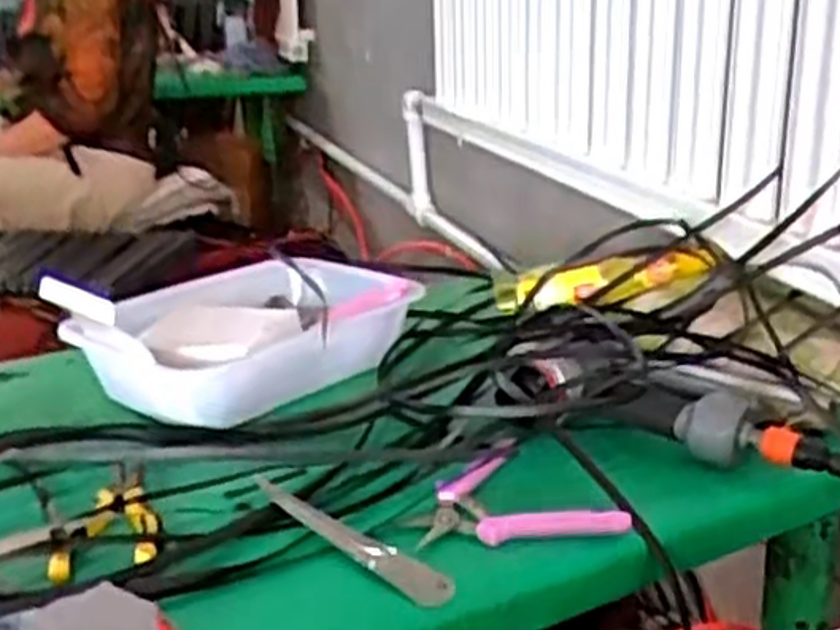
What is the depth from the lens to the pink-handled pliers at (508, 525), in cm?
70.8
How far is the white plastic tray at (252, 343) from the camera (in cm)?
90.6
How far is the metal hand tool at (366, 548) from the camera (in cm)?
67.4
